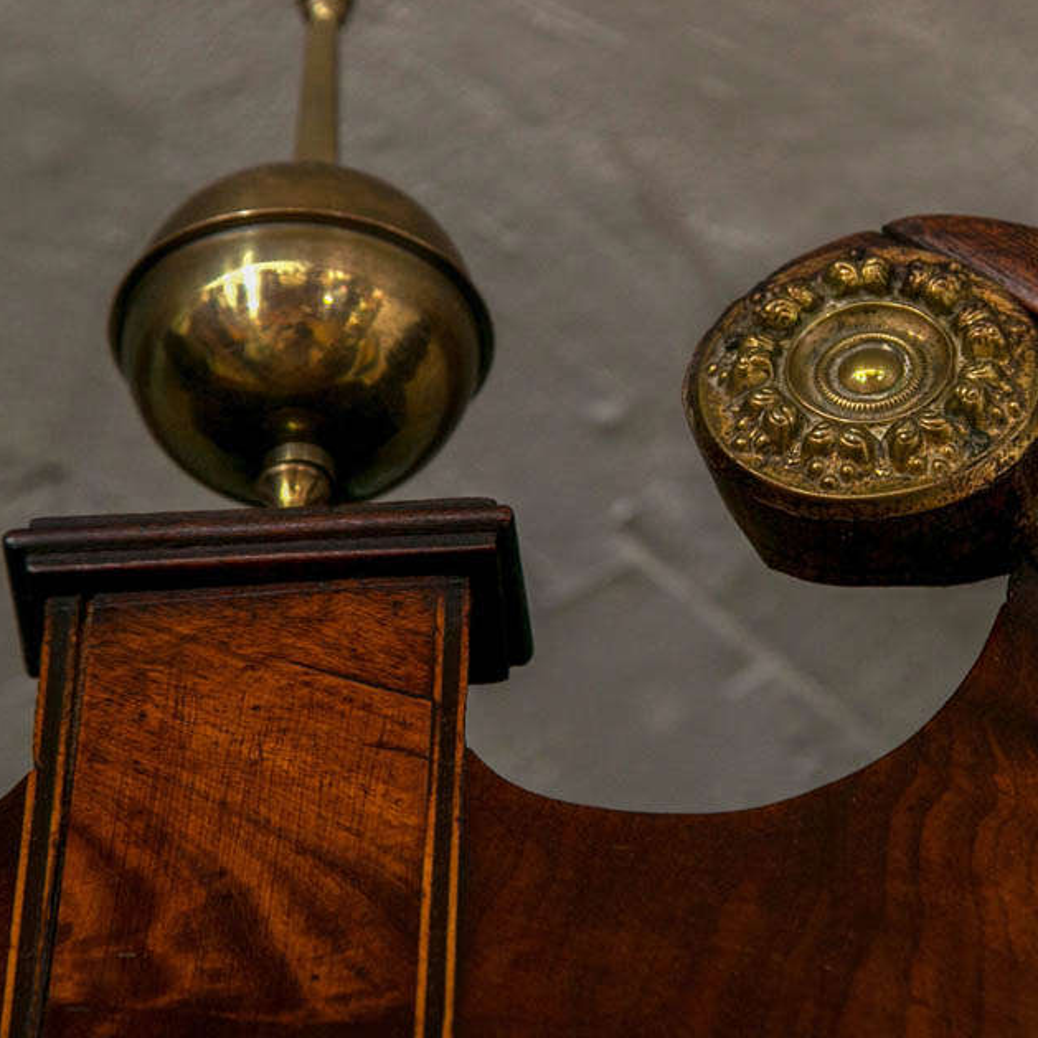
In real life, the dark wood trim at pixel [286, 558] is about 3.3 in long.
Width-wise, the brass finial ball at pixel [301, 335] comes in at 2.7 in.
